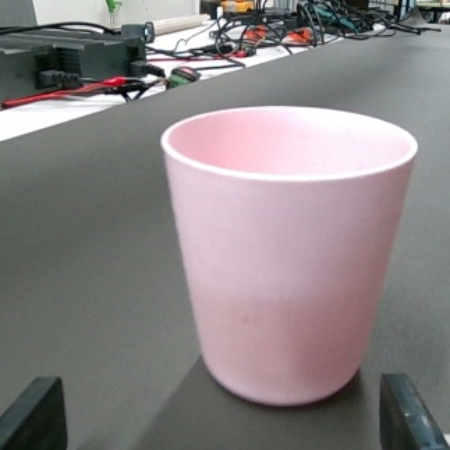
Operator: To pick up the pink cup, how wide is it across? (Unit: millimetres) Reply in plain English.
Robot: To grasp the pink cup, the gripper must open about 60 millimetres.
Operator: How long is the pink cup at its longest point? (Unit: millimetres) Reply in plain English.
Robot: The overall length of the pink cup works out to 99 millimetres.
